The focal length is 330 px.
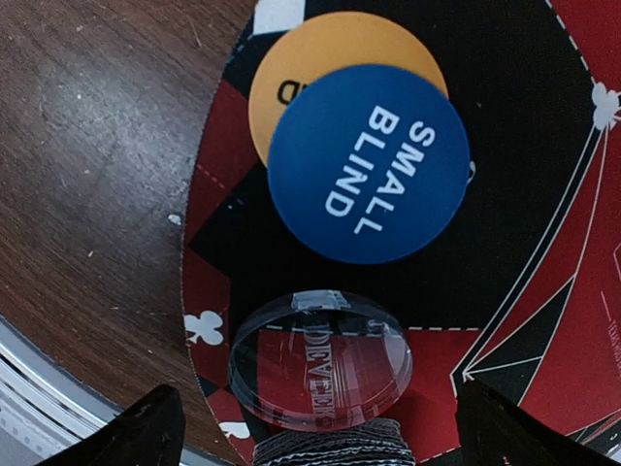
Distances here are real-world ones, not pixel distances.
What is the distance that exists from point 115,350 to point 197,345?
0.039 m

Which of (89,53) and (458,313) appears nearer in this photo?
(89,53)

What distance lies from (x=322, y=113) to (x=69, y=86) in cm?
7.4

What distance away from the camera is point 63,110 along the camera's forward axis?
0.072 meters

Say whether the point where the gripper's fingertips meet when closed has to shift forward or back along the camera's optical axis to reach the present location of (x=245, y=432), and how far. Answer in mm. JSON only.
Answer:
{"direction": "forward", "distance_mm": 30}

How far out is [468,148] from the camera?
0.073 m

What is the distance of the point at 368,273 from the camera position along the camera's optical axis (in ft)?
0.305

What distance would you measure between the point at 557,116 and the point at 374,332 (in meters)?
0.087

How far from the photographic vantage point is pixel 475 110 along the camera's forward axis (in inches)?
2.99

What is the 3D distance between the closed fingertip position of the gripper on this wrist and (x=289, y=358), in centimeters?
1.9

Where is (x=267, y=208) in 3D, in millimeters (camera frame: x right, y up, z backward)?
(-12, 6, -84)

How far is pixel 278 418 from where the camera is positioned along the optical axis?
0.107 metres

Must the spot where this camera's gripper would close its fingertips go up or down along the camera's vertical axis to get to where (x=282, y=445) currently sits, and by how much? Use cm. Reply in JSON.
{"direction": "down", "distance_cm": 2.7}

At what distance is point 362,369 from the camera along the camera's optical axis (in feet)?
0.333

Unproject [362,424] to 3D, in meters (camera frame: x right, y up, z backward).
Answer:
(0.018, -0.074, -0.111)

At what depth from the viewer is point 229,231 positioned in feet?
0.283

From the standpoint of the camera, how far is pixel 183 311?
0.096m

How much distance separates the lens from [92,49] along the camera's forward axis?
6.7cm

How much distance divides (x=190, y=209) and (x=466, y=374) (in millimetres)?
116

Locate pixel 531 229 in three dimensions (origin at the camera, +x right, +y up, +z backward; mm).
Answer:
(69, 0, -90)

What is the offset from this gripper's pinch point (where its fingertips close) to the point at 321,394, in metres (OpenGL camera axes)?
(0.001, -0.002, -0.013)

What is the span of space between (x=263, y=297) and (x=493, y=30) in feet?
0.326

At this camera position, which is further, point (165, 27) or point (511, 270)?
point (511, 270)

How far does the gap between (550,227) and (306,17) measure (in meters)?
0.097

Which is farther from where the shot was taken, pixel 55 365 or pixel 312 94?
pixel 55 365
